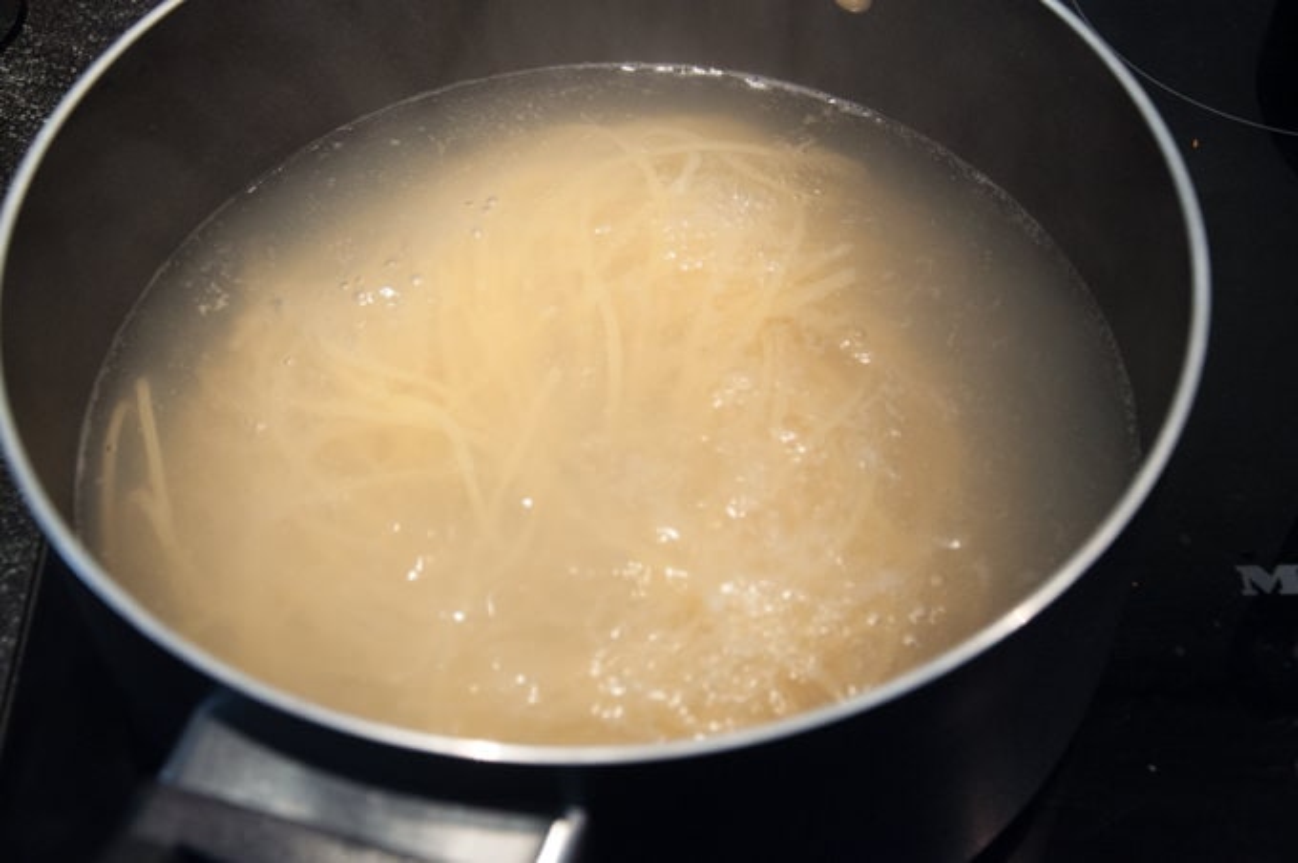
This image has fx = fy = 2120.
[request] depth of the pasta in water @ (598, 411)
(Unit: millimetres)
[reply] around 440 millimetres
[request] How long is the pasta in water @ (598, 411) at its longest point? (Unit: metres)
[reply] around 0.215 metres
